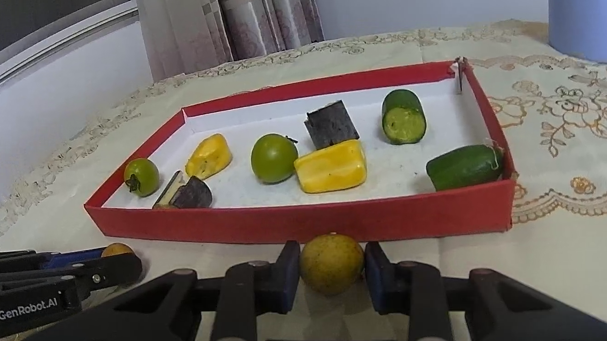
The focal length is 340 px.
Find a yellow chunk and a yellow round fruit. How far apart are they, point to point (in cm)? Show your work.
Yellow chunk: at (338, 167), depth: about 22.5 cm
Yellow round fruit: at (333, 258), depth: about 13.2 cm
Difference across the image: about 3.6 cm
Depth difference = 22.5 - 13.2 = 9.3 cm
Distance = sqrt(difference across the image^2 + depth difference^2) = sqrt(3.6^2 + 9.3^2) = 10.0 cm
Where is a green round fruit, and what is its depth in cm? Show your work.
Pixel: (274, 153)
Edges: (266, 183), (280, 135)
Size in pixels = sqrt((280 - 266)^2 + (183 - 135)^2) = 50 px
Actual size: about 3.6 cm
Depth = focal length * actual size / size in pixels = 340 * 3.6 / 50 = 24.5 cm
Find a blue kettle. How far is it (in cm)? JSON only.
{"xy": [598, 16], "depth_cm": 31.6}
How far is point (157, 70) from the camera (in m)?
0.96
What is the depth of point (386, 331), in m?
0.14
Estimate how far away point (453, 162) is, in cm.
17.9
